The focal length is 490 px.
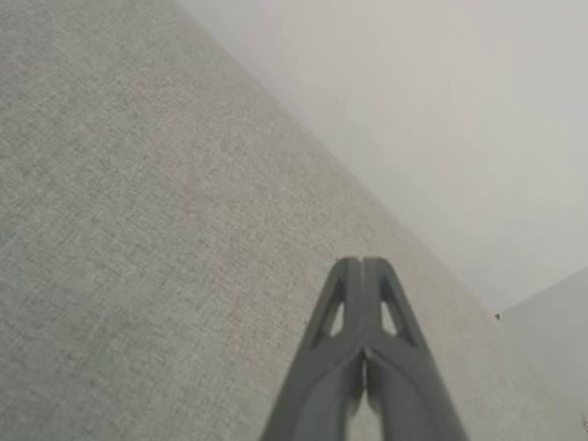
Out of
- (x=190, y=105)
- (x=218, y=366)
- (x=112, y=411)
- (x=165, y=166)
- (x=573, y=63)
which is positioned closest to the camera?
(x=112, y=411)

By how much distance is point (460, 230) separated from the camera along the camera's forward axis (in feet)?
2.35

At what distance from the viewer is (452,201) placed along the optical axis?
69.3 cm

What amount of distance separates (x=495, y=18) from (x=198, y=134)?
43.3 cm

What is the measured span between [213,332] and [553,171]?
1.944 feet

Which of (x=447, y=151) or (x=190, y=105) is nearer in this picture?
(x=190, y=105)

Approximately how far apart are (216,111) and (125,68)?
0.198 ft

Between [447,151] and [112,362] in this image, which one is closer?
[112,362]

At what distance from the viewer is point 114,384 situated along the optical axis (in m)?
0.18

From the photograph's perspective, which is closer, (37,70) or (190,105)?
(37,70)

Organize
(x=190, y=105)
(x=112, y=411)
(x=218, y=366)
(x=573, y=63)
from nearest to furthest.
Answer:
(x=112, y=411), (x=218, y=366), (x=190, y=105), (x=573, y=63)

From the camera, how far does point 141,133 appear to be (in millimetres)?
260

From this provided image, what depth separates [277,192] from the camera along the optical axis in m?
0.31

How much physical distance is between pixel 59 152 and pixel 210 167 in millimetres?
80

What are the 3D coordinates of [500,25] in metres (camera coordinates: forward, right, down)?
(0.552, 0.245, -0.234)

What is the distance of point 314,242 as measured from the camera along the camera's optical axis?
308 millimetres

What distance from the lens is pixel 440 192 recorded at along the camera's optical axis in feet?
2.26

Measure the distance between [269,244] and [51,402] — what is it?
13.7 centimetres

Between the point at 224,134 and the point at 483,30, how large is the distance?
1.327 ft

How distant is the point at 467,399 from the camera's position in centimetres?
32.5

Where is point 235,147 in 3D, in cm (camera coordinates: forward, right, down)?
(31.3, -3.5, -4.6)

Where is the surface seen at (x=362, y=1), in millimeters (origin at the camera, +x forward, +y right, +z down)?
(571, 81, -259)

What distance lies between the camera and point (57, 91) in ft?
0.79
